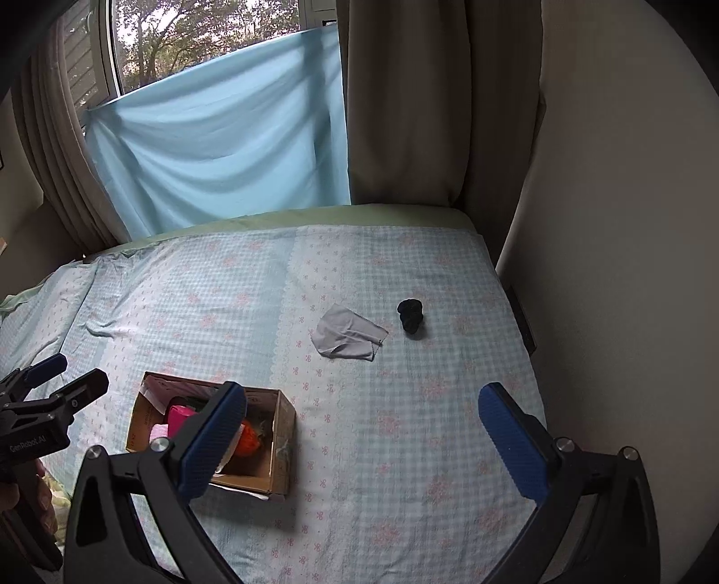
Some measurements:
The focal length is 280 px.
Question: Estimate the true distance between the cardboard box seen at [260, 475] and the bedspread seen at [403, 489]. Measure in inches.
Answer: 9.7 in.

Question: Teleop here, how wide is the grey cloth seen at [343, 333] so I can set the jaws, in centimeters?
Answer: 14.2 cm.

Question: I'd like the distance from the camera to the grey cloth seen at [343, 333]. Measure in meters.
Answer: 0.576 m.

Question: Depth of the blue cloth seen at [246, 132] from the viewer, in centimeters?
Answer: 82.3 cm.

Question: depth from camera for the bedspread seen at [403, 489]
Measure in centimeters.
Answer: 37.9 cm.

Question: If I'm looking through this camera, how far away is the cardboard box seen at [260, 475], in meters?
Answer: 0.398 m.

